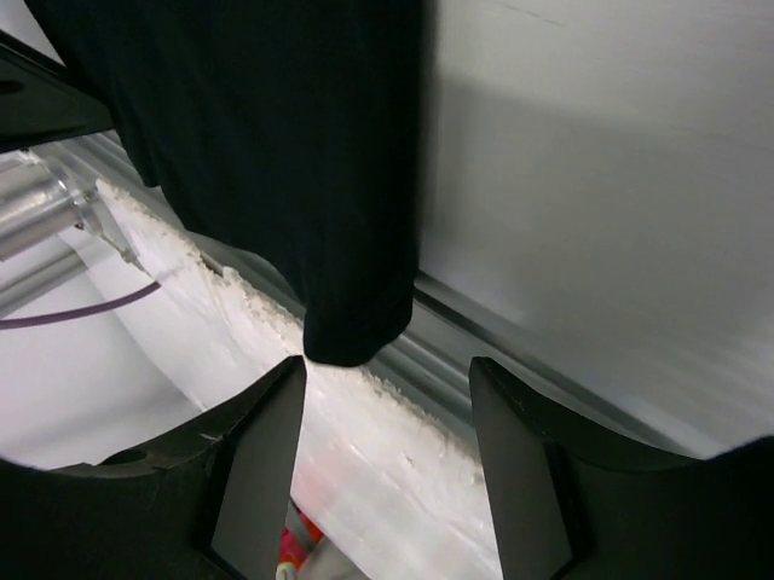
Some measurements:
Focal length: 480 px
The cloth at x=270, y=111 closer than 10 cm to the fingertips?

Yep

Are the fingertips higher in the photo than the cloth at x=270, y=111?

Nope

